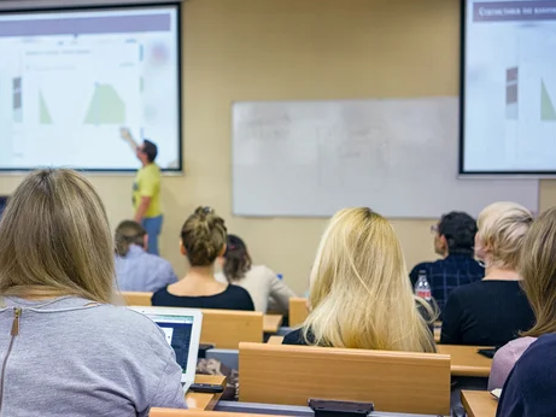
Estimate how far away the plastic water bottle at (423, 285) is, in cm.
304.1
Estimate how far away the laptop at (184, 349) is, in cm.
186.6
